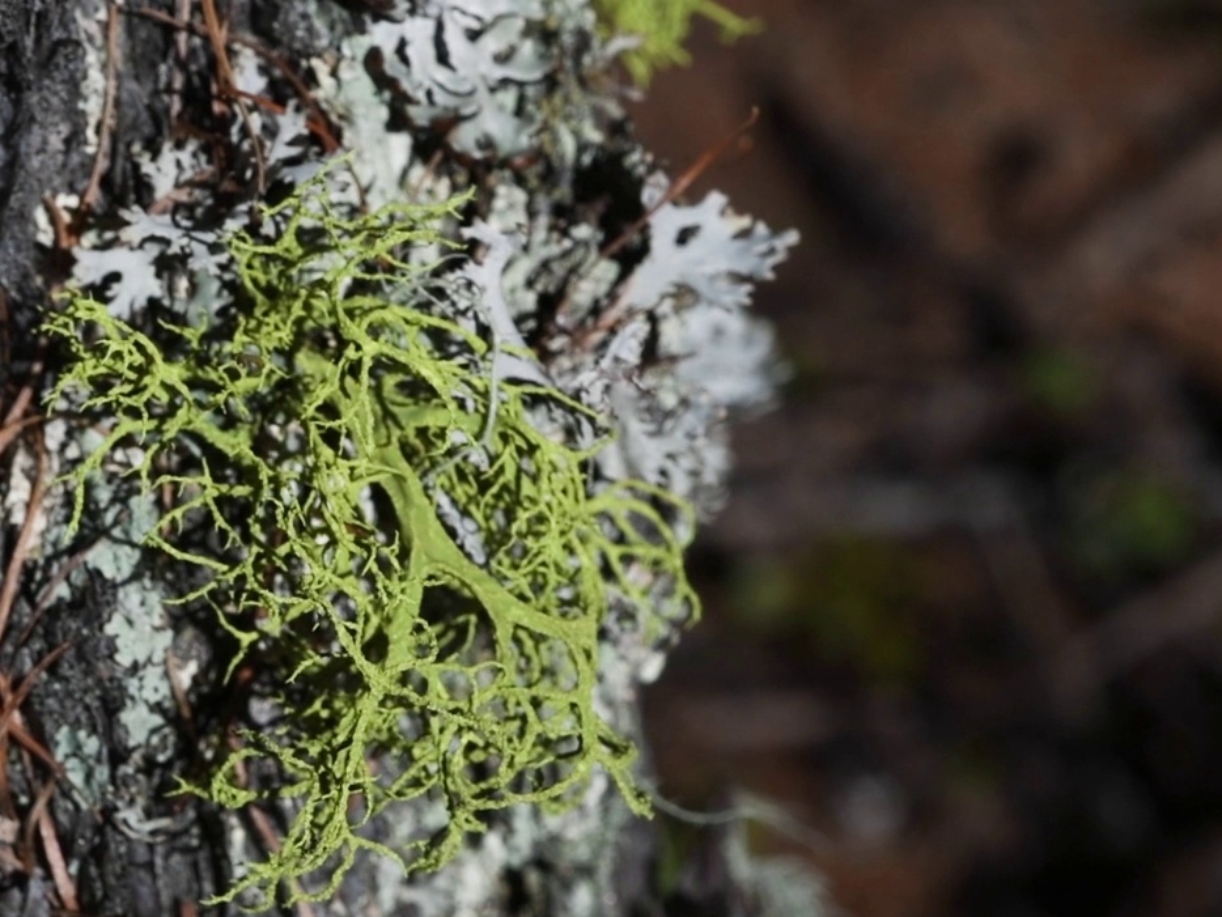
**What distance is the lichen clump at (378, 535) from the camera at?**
~7.8in

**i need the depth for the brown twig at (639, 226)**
~8.8in

